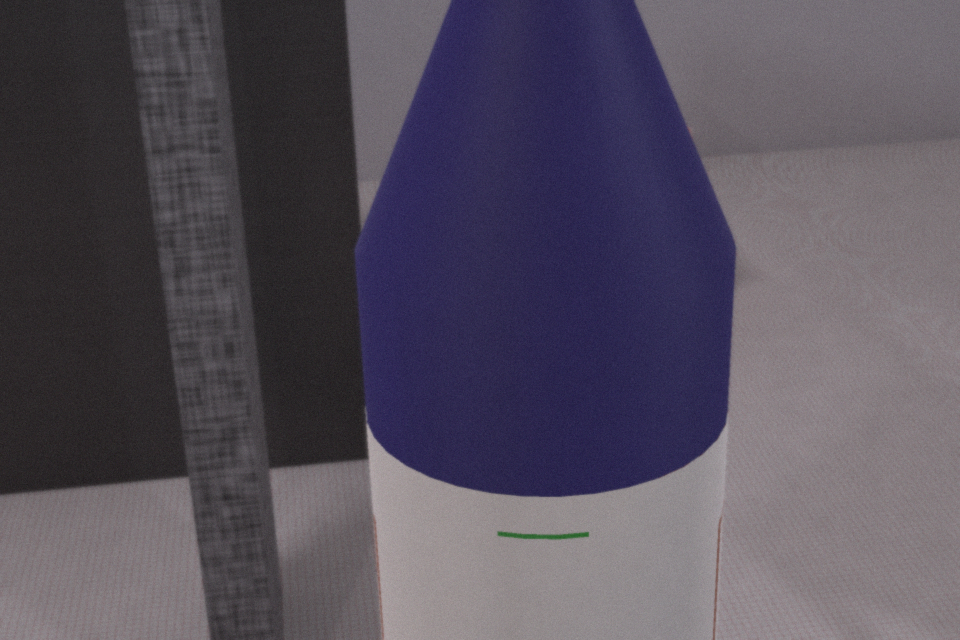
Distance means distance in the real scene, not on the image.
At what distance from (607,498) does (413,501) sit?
0.128ft

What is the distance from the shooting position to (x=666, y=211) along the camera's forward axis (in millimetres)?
257

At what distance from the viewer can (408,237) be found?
0.261 metres

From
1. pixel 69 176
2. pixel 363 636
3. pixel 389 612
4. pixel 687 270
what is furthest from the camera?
pixel 69 176

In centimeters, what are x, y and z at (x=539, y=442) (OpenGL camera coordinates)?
(1.1, -2.3, -26.1)

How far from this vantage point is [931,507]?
2007mm

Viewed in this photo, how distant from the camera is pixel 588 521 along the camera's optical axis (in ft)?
0.881

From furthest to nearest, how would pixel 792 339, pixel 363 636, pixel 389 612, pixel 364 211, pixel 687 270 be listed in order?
pixel 364 211
pixel 792 339
pixel 363 636
pixel 389 612
pixel 687 270

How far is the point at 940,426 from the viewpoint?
2214 millimetres

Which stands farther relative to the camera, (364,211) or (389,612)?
(364,211)

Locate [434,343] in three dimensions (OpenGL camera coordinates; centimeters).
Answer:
(-0.8, -0.4, -26.0)

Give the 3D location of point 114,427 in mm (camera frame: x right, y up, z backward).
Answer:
(-537, -158, -2085)

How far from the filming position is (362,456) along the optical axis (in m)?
2.165

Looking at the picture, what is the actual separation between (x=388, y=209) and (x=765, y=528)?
5.837 ft

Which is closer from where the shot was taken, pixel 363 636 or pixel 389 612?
pixel 389 612

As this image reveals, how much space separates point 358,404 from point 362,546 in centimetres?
25.1

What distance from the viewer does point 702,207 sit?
266 millimetres

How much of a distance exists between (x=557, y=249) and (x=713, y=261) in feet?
0.111

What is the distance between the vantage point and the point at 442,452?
10.58 inches

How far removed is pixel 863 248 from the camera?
9.445ft

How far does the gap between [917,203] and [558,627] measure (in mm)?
2994
